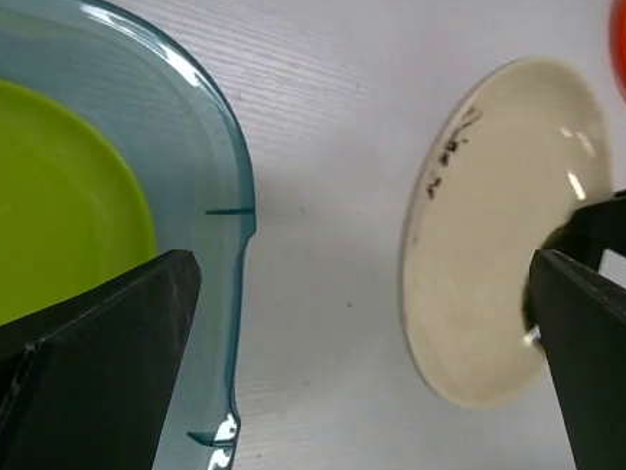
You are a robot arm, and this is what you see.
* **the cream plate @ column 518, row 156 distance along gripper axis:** 9.1 centimetres
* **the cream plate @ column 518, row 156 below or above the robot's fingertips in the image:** above
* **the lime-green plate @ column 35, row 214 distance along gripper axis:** 6.7 centimetres
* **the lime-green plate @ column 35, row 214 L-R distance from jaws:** left: 14.5 centimetres
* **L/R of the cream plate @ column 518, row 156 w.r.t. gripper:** right
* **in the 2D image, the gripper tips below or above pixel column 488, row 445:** above
